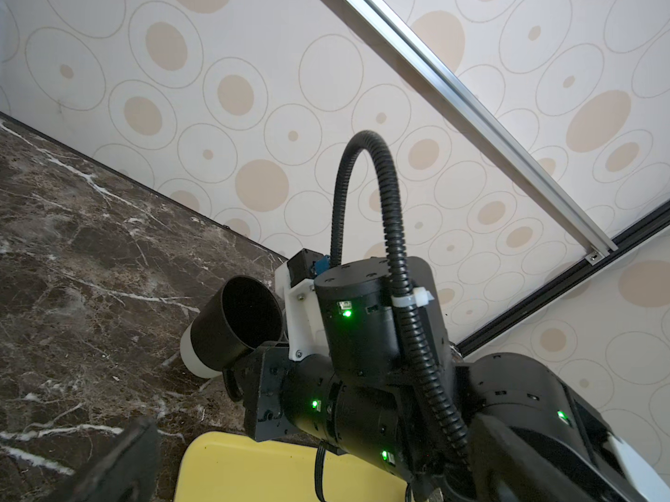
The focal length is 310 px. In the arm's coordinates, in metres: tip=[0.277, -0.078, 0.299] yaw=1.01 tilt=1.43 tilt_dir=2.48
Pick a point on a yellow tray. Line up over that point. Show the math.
Yellow tray: at (245, 490)
Going straight down, the gripper lands: below the picture
Gap right in the picture ≈ 0.116 m
Gap up in the picture ≈ 0.090 m
Picture right, in the arm's axes = (cos(yaw), sin(yaw)) = (cos(1.01), sin(1.01)) = (0.532, 0.847)
Picture up, in the arm's axes = (-sin(yaw), cos(yaw)) = (-0.847, 0.532)
Move = gap right × picture right + gap up × picture up = 0.116 × (0.532, 0.847) + 0.090 × (-0.847, 0.532) = (-0.015, 0.146) m
New position = tip + move = (0.277, -0.078) + (-0.015, 0.146) = (0.262, 0.068) m
Distance to move = √((-0.015)² + 0.146²) = 0.147 m
Lined up already (within 0.02 m)? 0.147 ≥ 0.02, so no
